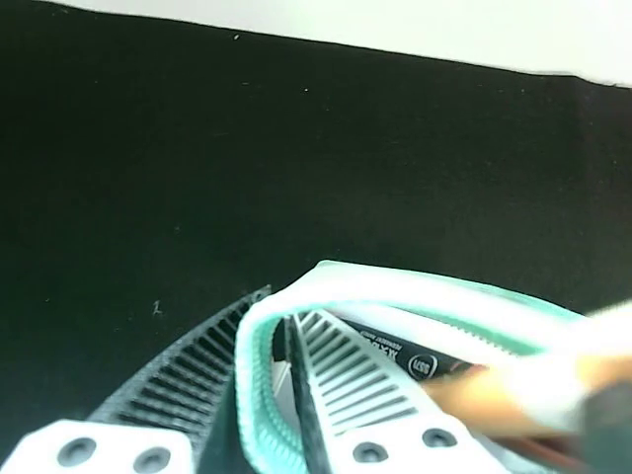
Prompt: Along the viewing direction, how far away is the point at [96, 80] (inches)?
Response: 10.5 in

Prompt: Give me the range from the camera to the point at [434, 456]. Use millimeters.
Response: 72 mm

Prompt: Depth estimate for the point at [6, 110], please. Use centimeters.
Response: 25.8 cm

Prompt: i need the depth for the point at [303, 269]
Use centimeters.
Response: 25.7 cm

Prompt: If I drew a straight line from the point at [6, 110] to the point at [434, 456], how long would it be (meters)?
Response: 0.292 m

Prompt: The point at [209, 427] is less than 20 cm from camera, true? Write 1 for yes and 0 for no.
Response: 1

